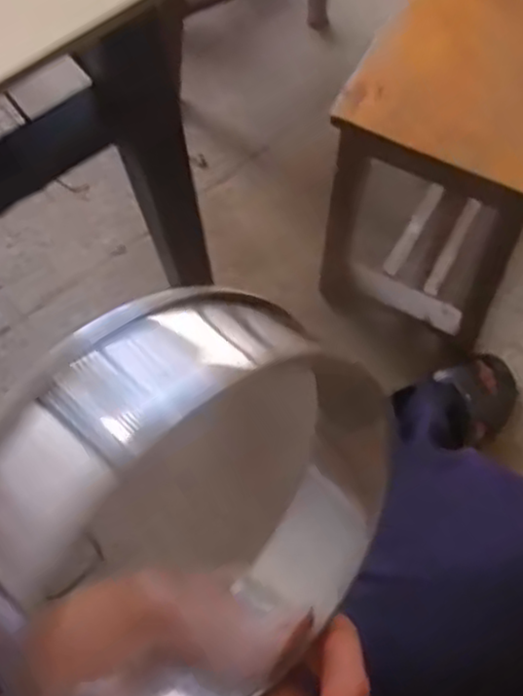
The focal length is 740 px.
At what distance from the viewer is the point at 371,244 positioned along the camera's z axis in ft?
3.626

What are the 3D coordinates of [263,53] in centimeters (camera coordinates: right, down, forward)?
(0.4, -50.6, 124.5)

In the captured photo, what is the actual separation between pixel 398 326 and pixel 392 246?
133 mm

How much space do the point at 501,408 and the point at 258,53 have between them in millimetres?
711

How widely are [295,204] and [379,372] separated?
0.962 ft

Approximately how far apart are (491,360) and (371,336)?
0.584 ft

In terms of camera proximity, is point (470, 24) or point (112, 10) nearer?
point (112, 10)

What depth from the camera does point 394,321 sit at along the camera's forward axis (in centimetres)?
105.3

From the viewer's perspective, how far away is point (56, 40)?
1.278ft

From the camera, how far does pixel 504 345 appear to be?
109.3 centimetres

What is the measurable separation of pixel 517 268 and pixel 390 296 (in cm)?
25.0

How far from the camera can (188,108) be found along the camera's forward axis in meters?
1.198

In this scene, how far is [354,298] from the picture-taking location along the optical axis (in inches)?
42.37

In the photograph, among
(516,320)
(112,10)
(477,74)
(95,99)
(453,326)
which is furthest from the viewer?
(516,320)

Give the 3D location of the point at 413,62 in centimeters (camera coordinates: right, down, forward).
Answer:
(15.8, -29.6, 75.4)

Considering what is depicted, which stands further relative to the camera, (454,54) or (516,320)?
(516,320)

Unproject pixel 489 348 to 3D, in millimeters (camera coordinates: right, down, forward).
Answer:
(339, 1, 1093)

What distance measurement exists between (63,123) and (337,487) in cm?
43.4

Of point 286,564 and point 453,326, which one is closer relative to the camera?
point 286,564

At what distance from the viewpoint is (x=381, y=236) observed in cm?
111.0

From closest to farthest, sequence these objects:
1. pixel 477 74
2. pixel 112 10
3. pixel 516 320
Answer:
pixel 112 10 < pixel 477 74 < pixel 516 320

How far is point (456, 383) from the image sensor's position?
99.1cm

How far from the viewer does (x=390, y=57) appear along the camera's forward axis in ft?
2.492
